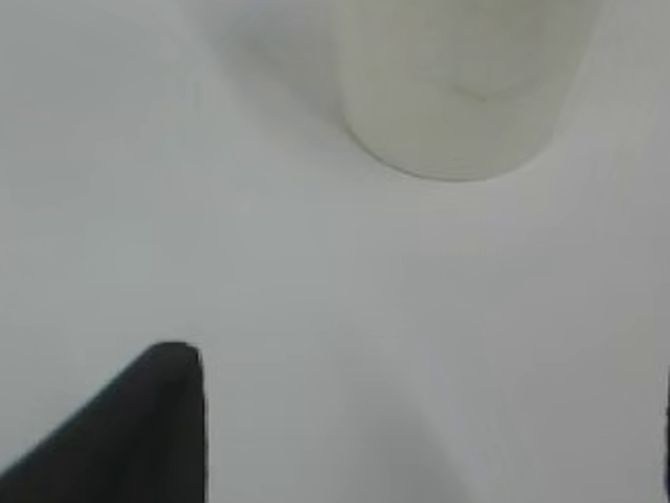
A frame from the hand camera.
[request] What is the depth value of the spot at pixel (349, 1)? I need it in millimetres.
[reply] Maybe 203 millimetres.
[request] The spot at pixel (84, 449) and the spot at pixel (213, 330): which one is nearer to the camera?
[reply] It's the spot at pixel (84, 449).
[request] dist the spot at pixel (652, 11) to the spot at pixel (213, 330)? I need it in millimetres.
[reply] About 151 millimetres, straight-line.
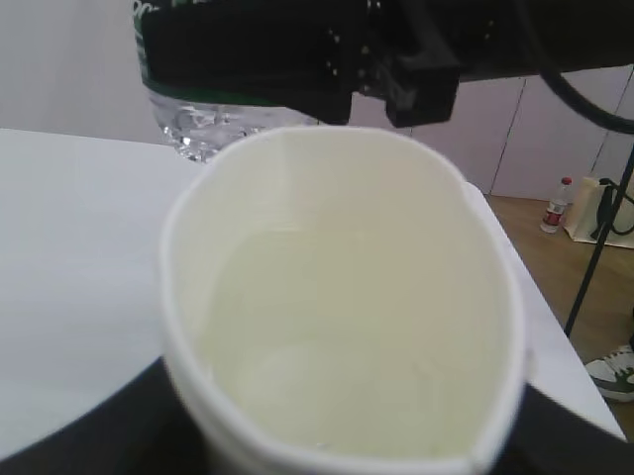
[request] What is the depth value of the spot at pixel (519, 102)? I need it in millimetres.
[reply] Maybe 1852 millimetres.
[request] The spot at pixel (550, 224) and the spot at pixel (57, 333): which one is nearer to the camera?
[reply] It's the spot at pixel (57, 333).
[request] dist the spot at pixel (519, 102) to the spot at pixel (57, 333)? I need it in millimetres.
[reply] About 1893 millimetres, straight-line.
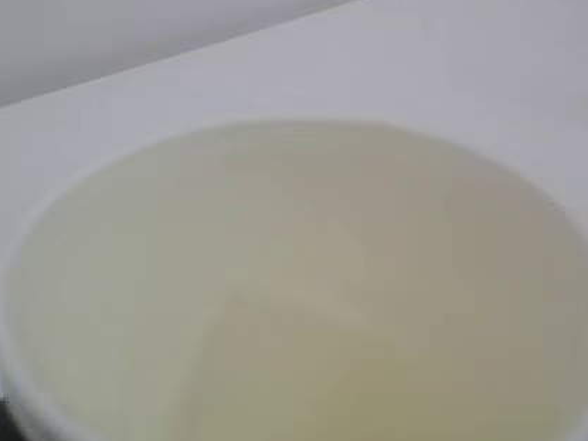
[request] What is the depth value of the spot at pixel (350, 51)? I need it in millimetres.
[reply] Maybe 379 millimetres.
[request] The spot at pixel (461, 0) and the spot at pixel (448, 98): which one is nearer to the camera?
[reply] It's the spot at pixel (448, 98).
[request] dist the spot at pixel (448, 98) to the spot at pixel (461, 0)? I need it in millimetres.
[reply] About 163 millimetres, straight-line.
